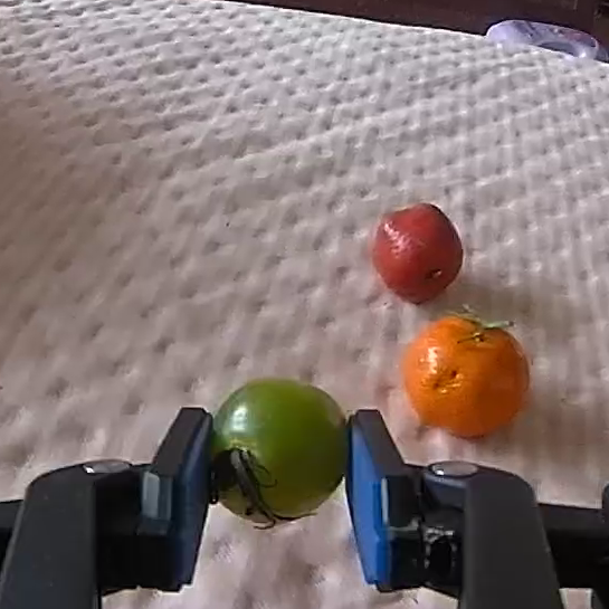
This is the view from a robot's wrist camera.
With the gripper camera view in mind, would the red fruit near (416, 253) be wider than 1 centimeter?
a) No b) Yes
b)
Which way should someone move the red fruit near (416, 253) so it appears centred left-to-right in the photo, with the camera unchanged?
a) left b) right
a)
